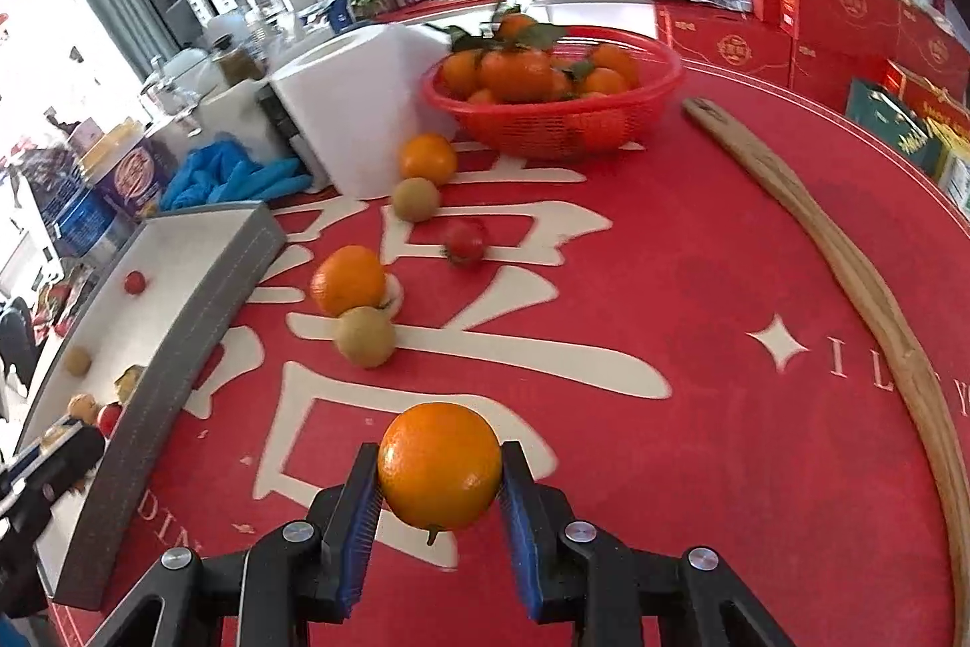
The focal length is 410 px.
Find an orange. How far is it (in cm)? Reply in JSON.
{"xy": [439, 465], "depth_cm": 9.8}
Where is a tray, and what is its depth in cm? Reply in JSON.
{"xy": [183, 351], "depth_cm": 20.0}
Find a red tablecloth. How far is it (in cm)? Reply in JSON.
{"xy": [669, 425], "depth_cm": 12.7}
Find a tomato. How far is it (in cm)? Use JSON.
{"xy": [465, 241], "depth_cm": 18.0}
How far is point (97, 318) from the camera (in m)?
0.290
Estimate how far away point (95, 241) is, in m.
0.284
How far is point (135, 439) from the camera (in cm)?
17.5
